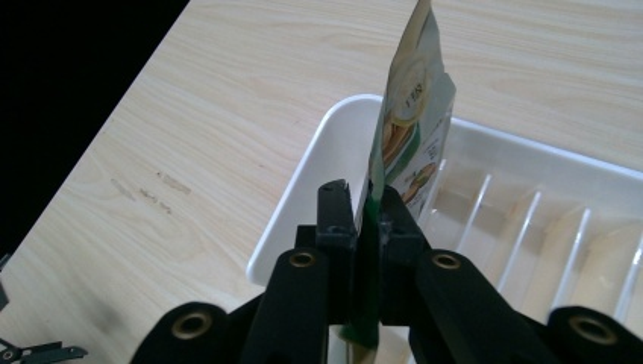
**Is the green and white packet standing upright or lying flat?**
Standing upright

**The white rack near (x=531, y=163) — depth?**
Depth: 16.2 centimetres.

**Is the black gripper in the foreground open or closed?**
The gripper is closed on a packet.

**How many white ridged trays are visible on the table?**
There is one white ridged tray on the table.

